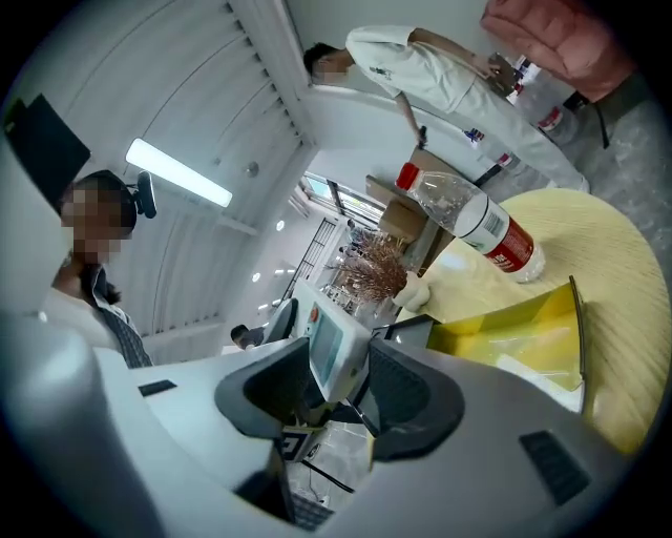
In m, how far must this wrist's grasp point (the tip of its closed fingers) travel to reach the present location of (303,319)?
0.062

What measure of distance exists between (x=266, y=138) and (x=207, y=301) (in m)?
2.763

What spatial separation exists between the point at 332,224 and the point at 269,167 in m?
2.894

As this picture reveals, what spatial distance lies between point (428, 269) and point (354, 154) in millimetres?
2659

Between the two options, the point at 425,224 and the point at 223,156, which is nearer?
the point at 223,156

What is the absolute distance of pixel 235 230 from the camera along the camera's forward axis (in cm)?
227.0

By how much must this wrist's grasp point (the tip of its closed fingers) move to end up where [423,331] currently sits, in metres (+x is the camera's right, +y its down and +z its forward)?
(0.157, 0.063, 0.136)

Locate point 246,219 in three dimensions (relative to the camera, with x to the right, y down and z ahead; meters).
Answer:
(-1.471, -0.733, 2.345)

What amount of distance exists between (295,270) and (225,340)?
2.784 metres

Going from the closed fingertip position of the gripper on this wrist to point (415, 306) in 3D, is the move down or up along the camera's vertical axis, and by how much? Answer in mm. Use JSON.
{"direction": "down", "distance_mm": 66}

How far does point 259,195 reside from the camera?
2366 millimetres

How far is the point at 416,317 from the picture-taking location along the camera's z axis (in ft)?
0.876

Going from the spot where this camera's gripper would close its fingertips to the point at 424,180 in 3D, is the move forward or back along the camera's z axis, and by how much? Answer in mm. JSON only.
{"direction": "forward", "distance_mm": 50}

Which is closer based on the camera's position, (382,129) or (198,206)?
(198,206)

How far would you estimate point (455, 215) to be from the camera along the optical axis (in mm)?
149

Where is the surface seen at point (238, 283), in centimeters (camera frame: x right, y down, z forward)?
(-178.2, 35.1, 263.3)

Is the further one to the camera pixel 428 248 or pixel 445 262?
pixel 428 248

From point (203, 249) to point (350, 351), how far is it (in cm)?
256.1

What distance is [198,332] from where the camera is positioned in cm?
220.2

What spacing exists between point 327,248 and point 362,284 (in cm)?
457.5

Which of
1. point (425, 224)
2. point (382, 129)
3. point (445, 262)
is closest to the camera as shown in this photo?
point (445, 262)

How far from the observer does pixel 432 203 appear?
0.527 feet

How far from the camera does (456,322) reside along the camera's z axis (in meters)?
0.195

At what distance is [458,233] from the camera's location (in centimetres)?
16.0

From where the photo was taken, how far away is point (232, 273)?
2.619 m

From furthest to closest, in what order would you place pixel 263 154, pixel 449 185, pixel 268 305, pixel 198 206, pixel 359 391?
pixel 268 305 > pixel 263 154 > pixel 198 206 > pixel 359 391 > pixel 449 185

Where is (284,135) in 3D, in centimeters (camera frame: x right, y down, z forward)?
(-83.0, -204.2, 204.8)
